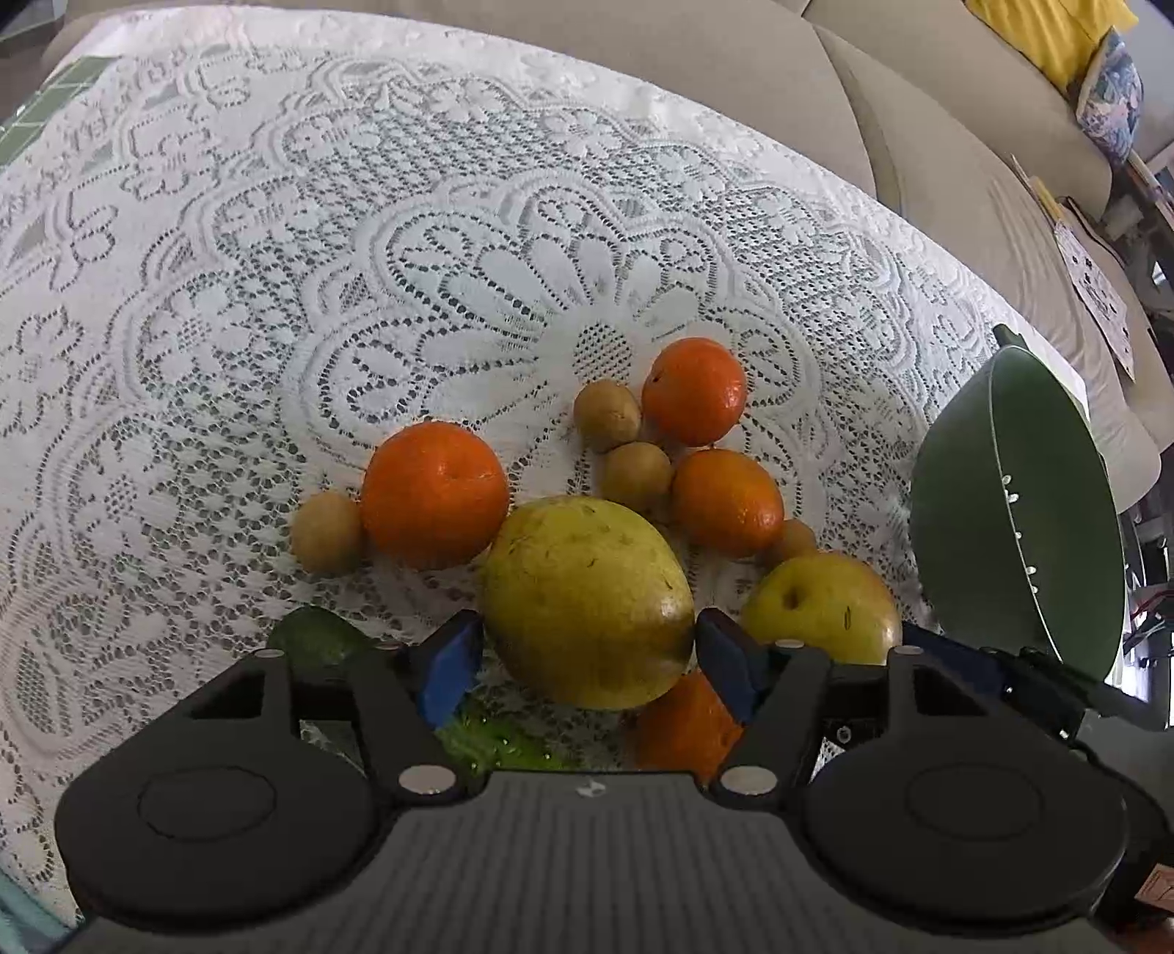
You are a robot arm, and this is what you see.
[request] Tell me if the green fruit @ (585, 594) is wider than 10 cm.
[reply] no
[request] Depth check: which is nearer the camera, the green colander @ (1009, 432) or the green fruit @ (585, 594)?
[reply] green fruit
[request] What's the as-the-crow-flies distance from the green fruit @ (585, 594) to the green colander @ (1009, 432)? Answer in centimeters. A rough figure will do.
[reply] 33
